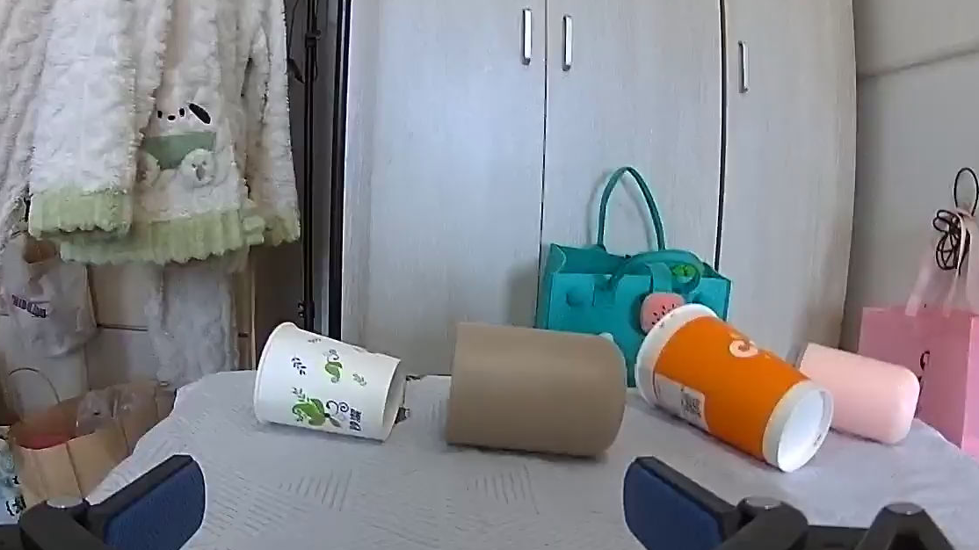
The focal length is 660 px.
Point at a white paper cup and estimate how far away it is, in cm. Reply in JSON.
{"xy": [318, 382], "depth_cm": 38.9}
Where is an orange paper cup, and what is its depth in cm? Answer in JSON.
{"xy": [699, 371], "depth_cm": 41.6}
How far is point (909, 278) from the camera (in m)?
0.977
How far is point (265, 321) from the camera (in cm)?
132.7
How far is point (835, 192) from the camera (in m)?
1.123
